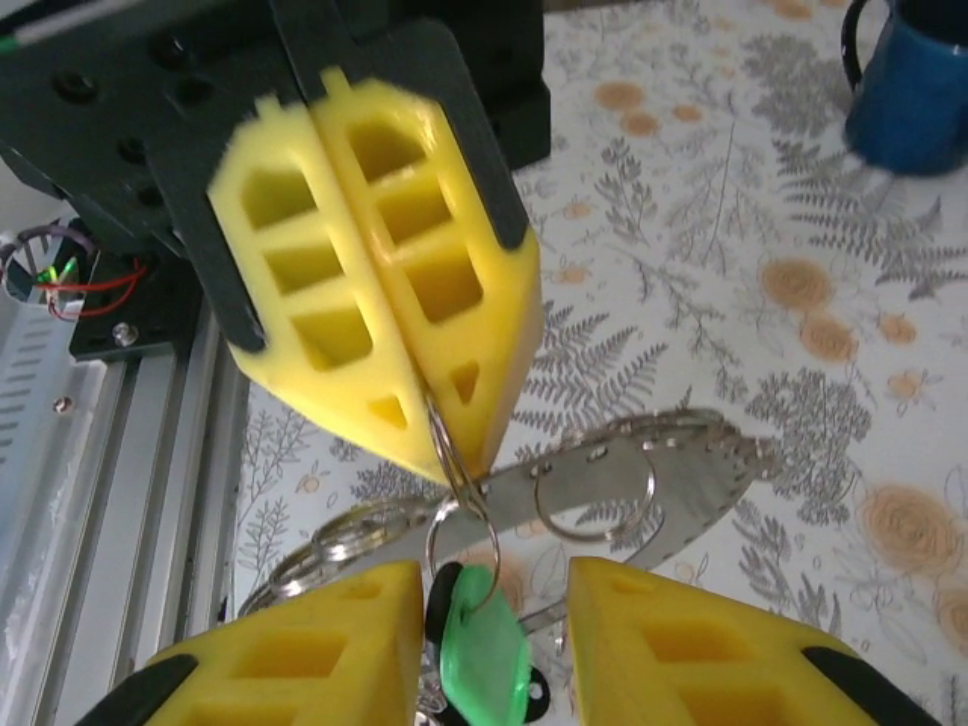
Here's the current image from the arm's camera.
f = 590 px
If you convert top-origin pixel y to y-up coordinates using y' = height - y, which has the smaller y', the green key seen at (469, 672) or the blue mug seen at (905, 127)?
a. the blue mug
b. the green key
b. the green key

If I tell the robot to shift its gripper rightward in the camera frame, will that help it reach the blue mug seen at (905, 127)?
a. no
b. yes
b. yes

